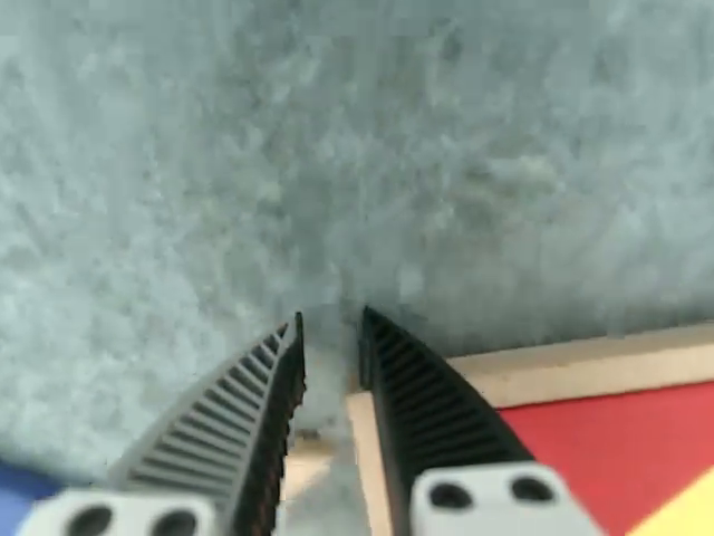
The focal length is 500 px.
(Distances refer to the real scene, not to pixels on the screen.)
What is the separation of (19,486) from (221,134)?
109mm

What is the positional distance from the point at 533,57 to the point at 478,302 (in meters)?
0.055

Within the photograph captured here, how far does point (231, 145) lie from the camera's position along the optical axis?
111 millimetres

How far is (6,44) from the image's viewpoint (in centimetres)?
10.5

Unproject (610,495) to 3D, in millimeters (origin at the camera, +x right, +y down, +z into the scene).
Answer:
(63, 56, 125)

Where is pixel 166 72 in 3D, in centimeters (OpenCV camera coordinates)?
(-3.9, -4.1, 10.6)

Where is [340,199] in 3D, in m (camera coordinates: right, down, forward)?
(-0.003, -0.016, 0.114)

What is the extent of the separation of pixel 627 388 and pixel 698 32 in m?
0.077

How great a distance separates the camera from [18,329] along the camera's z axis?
12.7cm

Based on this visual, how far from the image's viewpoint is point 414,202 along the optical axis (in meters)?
0.114

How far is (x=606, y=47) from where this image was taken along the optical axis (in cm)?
10.3

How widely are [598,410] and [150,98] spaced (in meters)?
0.123

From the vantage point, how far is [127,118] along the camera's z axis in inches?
4.30

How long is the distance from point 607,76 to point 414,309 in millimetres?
65

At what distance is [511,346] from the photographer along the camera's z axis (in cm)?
12.7

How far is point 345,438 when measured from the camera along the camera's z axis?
0.137 meters

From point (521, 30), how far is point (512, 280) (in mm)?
54

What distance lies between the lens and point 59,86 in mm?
107
